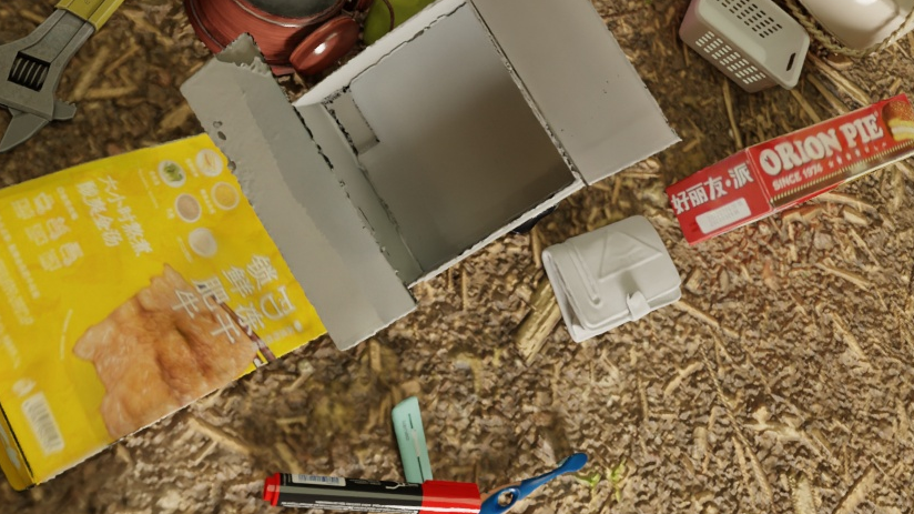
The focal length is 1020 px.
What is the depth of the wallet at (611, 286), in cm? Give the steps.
Endpoints: (556, 301), (670, 256)
True size: about 10.1 cm
Size in pixels = sqrt((670 - 556)^2 + (301 - 256)^2) = 123 px
Depth = focal length * true size / size in pixels = 1020 * 10.1 / 123 = 83.8 cm
